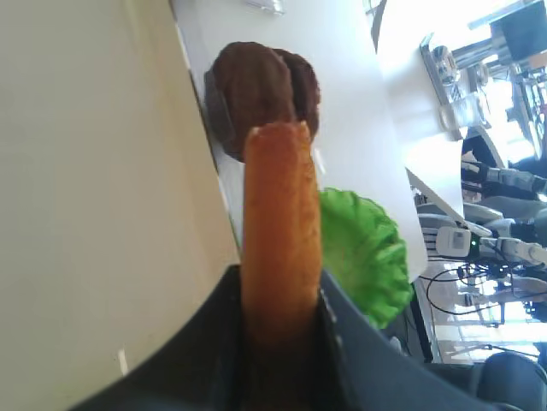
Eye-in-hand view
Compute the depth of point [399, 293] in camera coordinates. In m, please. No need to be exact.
0.30 m
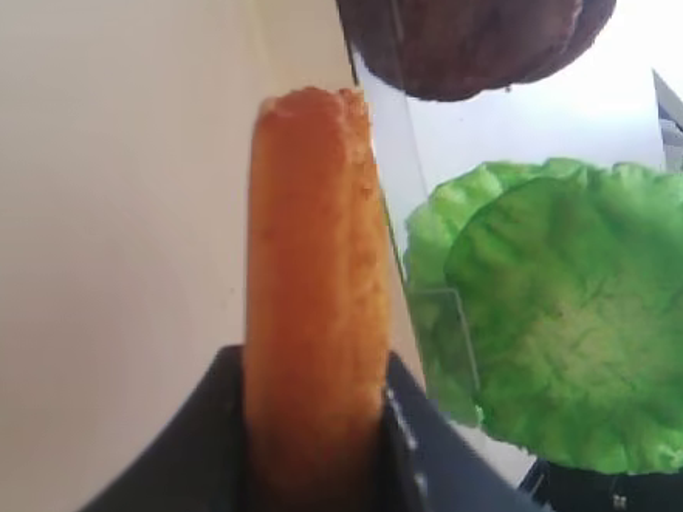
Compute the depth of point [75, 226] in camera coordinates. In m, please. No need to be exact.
0.18 m
